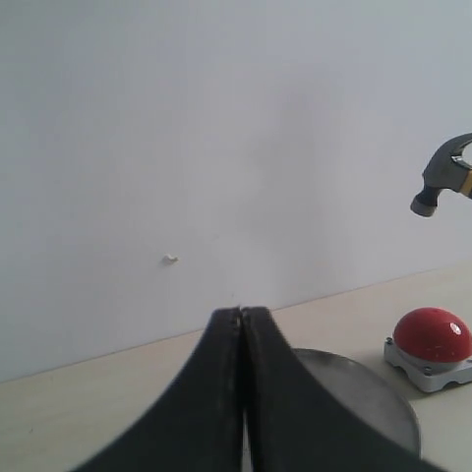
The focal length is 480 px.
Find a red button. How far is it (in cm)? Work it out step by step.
Pixel: (433, 334)
Opposite edges: (434, 308), (434, 361)
Span in the image = 361 - 308 = 53 px
True span ≈ 6.5 cm
Depth = focal length × true span / span in the image = 480 × 6.5 / 53 = 58.9 cm
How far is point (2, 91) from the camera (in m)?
0.55
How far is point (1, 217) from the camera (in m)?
0.59
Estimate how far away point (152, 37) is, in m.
0.58
